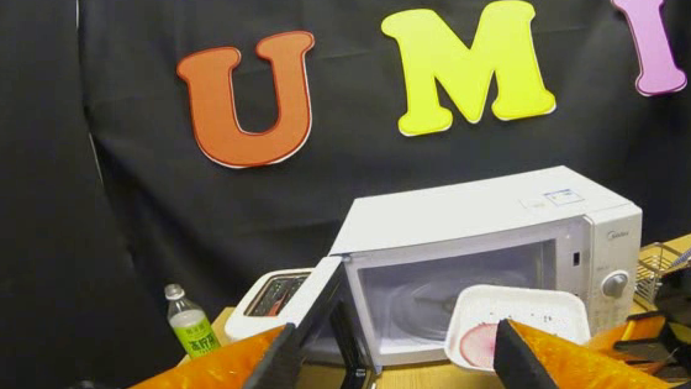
Between the white microwave at pixel 485,236 and the green bottle at pixel 186,319, the distance is 42.2 centimeters.
In this image, the depth of the spot at pixel 124,382 is roughly 71.7 centimeters.
The distance between the lens and the white toaster at pixel 269,295 is 53.8 centimeters.
